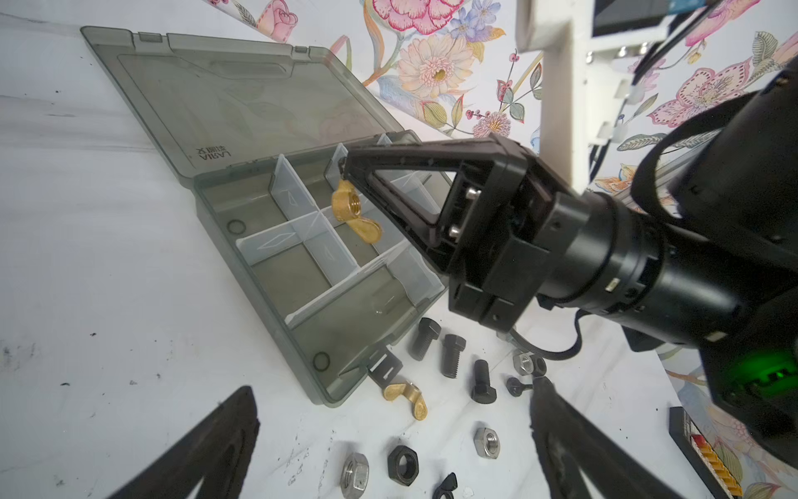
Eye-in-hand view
Would the NumPy slice img[:, img.shape[1] // 2:] include the part of the grey organizer box at pixel column 231, row 102?
Answer: no
Sharing only one half of the picture, right or left, which half would mostly leave out the grey organizer box at pixel column 231, row 102?
Answer: right
